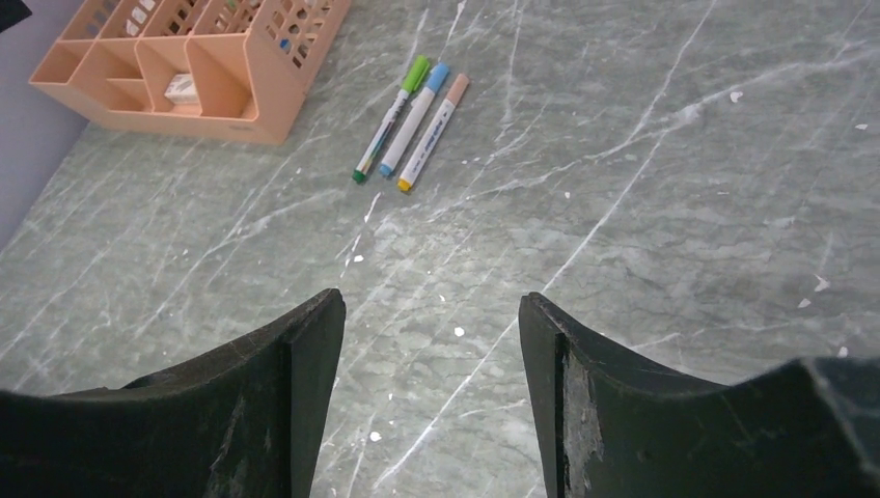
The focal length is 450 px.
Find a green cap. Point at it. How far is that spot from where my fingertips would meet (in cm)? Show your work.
Where the fingertips would meet: pixel (430, 303), depth ≈ 14.9 cm
Green cap: pixel (419, 67), depth ≈ 43.4 cm
Ahead = object depth − fingertip depth = 43.4 − 14.9 = 28.5 cm
Right of the fingertips ≈ -2.2 cm
Down from the fingertips ≈ -19.2 cm
Total distance = √(ahead² + right² + down²) = √(28.5² + (-2.2)² + (-19.2)²) = 34.4 cm
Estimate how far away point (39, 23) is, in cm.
57.1
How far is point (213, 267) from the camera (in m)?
0.43
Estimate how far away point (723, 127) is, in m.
0.32
